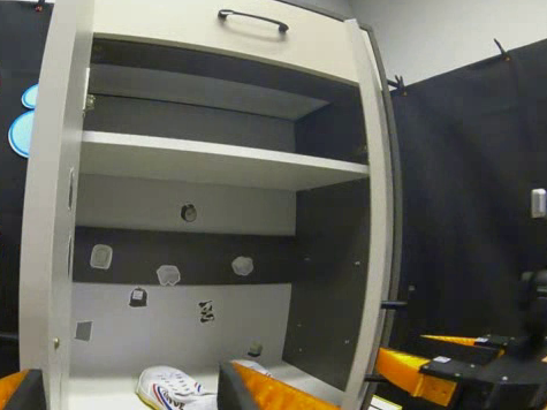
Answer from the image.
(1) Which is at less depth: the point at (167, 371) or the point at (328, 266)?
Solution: the point at (167, 371)
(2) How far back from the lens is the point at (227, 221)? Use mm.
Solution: roughly 790 mm
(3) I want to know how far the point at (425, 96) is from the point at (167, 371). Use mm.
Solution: roughly 1543 mm
